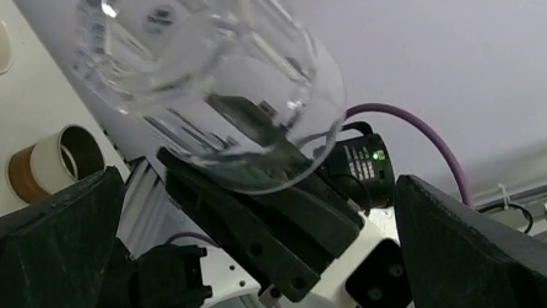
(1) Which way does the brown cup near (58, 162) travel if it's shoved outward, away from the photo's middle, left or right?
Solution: left
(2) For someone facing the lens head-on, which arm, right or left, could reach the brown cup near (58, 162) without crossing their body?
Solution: right
